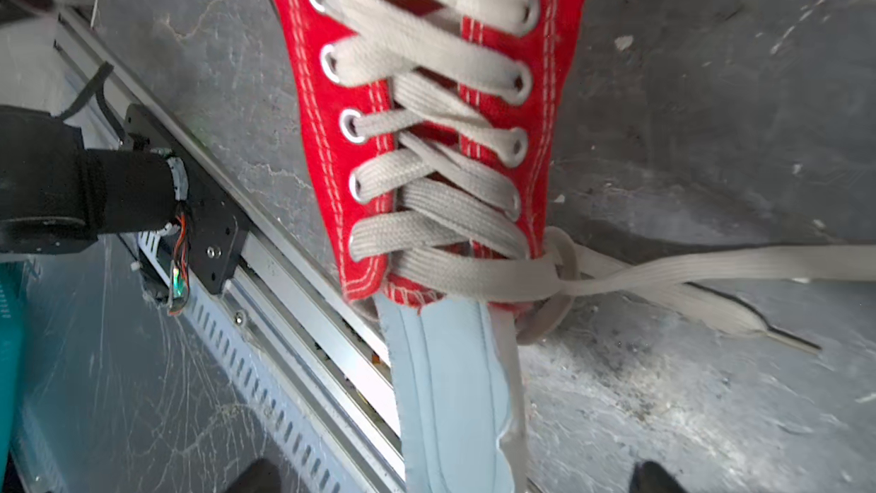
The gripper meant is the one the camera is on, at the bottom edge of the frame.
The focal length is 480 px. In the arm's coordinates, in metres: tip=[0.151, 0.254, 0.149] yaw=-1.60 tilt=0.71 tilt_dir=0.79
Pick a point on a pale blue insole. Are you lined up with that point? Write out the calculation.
Pale blue insole: at (454, 432)
Where the gripper would land if lowered straight down: (634, 328)
Error right in the image ≈ -0.024 m
Error up in the image ≈ -0.009 m
Image right, in the arm's axes = (cos(yaw), sin(yaw)) = (cos(-1.60), sin(-1.60)) = (-0.029, -1.000)
Image up, in the arm's axes = (-sin(yaw), cos(yaw)) = (1.000, -0.029)
Move = error right × image right + error up × image up = -0.024 × (-0.029, -1.000) + (-0.009) × (1.000, -0.029) = (-0.008, 0.024) m
New position = tip + move = (0.151, 0.254) + (-0.008, 0.024) = (0.143, 0.278) m
Distance to move = √((-0.008)² + 0.024²) = 0.025 m
Lined up (within 0.02 m)? 0.025 ≥ 0.02, so no
